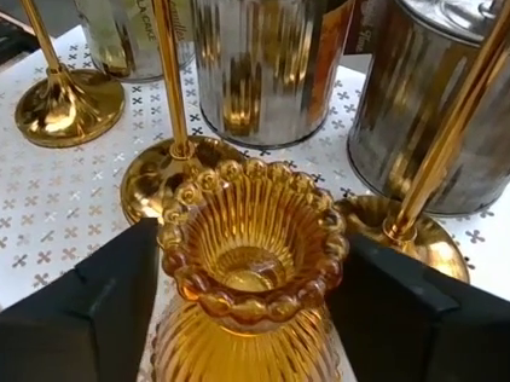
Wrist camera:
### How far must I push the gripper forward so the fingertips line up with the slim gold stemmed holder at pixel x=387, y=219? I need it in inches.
Estimated 1.5 in.

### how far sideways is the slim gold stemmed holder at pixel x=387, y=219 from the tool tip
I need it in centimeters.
It's 5.8 cm to the right.

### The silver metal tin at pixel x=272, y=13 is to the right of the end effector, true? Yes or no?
yes

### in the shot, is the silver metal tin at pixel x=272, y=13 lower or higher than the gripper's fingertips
In the shot, the silver metal tin at pixel x=272, y=13 appears higher than the gripper's fingertips.

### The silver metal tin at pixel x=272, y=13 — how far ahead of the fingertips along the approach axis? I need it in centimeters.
Around 7.3 cm forward.

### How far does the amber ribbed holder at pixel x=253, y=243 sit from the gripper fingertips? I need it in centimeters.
1.1 cm away.

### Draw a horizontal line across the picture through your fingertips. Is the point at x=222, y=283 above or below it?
The point at x=222, y=283 appears below the fingertips in the picture.

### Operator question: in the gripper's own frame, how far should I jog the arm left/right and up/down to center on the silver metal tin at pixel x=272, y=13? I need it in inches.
Shift 0.6 in to the right and 2.2 in up.

